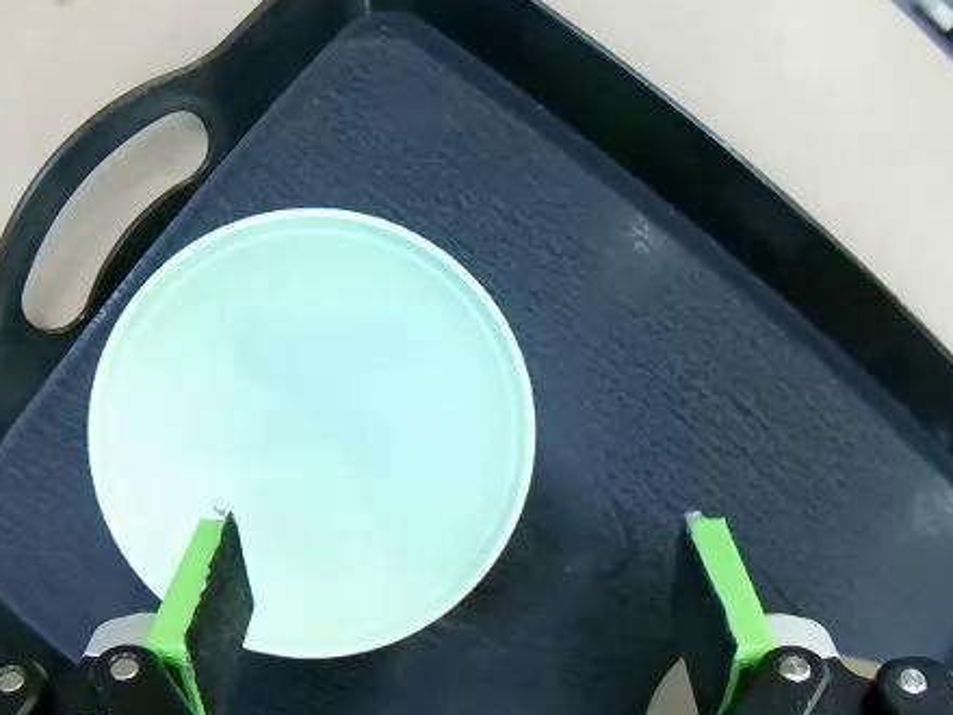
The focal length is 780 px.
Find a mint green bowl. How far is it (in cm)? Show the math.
Pixel: (315, 380)
Endpoints: (122, 317), (504, 543)
Size in pixels = sqrt((504 - 122)^2 + (543 - 317)^2) = 444 px
Physical size ≈ 11.0 cm
Depth = focal length * physical size / size in pixels = 780 * 11.0 / 444 = 19.3 cm
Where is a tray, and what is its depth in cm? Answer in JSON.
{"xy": [724, 365], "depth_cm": 26.5}
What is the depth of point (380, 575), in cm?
18.9
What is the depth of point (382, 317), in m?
0.202
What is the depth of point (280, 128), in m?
0.255
